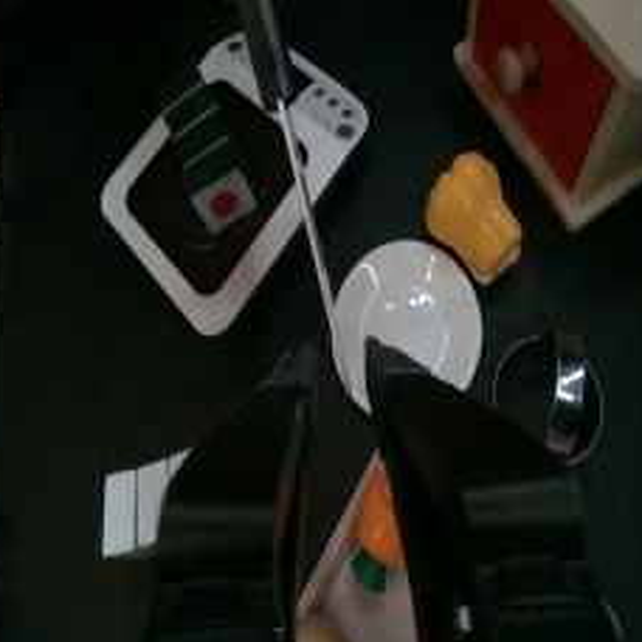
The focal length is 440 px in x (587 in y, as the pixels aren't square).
Prompt: Give the 3D distance separating pixel <404, 201> and pixel <409, 18>. Reply in plain English.
Response: Close to 0.152m.

Prompt: How far would I have to move to get from pixel <94, 111> to pixel <491, 257> in a straight line? Reply in plain English.
Response: Approximately 0.403m.

Prompt: Please determine how far apart pixel <595, 274> and pixel <198, 308> are. Reply in plain English.
Response: 0.268m

Prompt: Can you tell how far pixel <491, 257> is from the camera? Reply in plain English.
Response: Roughly 0.279m.

Prompt: Seen from the camera, which is farther off, pixel <595, 274> or pixel <404, 201>? Reply in plain English.
Response: Probably pixel <404, 201>.

Prompt: does pixel <198, 161> sit closer to the lens than pixel <94, 111> does
Response: Yes.

Prompt: From where this photo was taken, how far away is pixel <409, 18>? Reply in plain English.
Response: Estimated at 0.398m.

